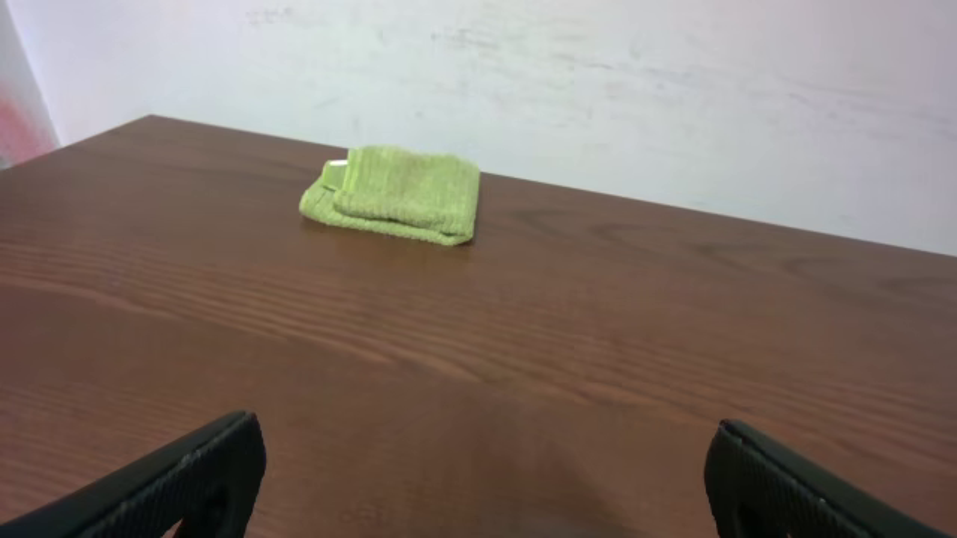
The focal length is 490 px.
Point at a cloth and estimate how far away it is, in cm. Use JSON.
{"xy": [399, 193], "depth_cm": 48.3}
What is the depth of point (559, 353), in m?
0.361
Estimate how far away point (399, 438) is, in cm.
28.6
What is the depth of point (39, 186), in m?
0.479
